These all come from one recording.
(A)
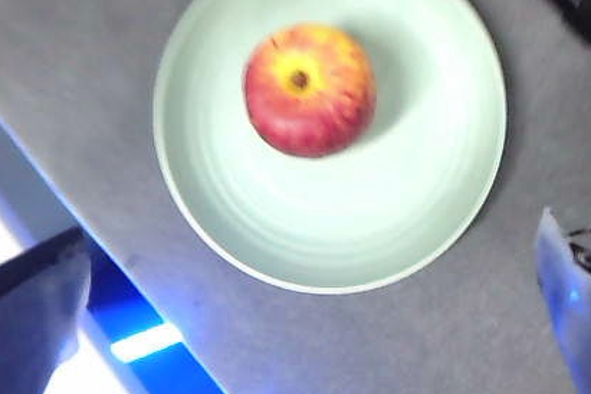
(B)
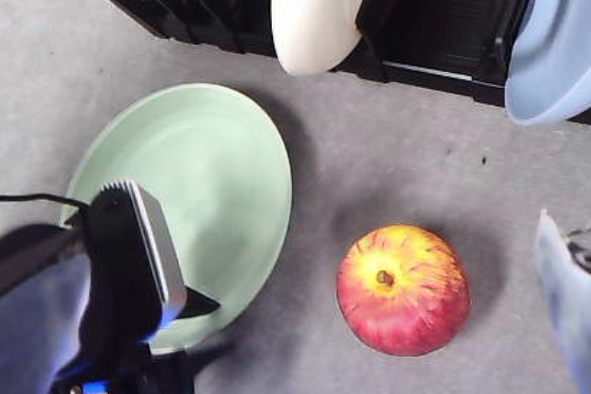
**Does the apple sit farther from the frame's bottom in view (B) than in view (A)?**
no

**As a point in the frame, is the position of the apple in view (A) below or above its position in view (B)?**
above

